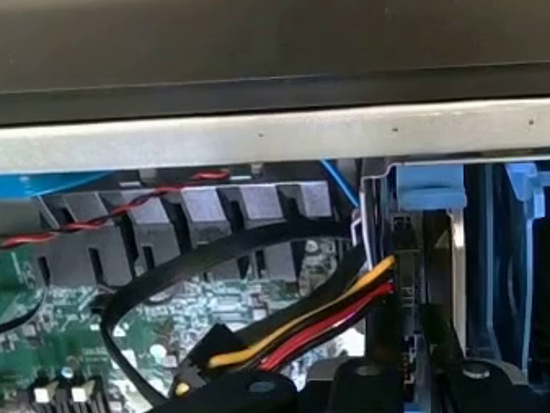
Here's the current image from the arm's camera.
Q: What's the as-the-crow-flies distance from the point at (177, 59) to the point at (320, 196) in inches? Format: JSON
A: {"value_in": 3.9}
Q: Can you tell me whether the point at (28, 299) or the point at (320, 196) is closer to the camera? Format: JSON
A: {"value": "point at (320, 196)"}
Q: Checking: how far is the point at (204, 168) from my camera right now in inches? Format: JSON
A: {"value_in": 8.2}
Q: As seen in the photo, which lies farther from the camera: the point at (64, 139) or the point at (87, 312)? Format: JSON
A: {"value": "point at (87, 312)"}
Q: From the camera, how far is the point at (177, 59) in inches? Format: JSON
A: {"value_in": 5.1}
